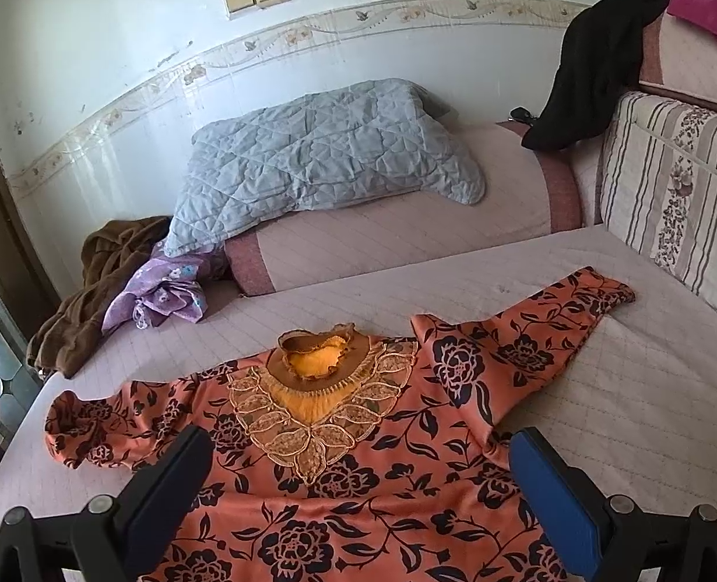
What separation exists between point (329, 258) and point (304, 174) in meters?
0.177

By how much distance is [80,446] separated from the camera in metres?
0.328

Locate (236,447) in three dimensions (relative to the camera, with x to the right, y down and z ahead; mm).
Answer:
(-143, 181, 367)

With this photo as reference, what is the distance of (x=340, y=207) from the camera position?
63.0 centimetres

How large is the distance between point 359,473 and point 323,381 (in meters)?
0.146

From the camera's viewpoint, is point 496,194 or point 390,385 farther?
point 496,194

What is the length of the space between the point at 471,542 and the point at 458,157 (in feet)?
1.986

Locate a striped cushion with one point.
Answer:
(713, 226)

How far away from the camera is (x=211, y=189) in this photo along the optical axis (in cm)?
62.6

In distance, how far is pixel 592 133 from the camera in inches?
21.39

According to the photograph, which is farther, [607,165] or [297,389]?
[607,165]

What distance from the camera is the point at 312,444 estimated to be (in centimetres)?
35.6

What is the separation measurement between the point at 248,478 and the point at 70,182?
1.125 metres

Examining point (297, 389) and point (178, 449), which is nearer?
point (178, 449)

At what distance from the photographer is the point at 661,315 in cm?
38.1

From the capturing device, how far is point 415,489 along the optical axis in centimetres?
28.6

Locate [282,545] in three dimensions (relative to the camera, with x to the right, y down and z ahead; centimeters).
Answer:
(-6.8, 22.2, 24.9)

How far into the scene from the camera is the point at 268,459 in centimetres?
34.9
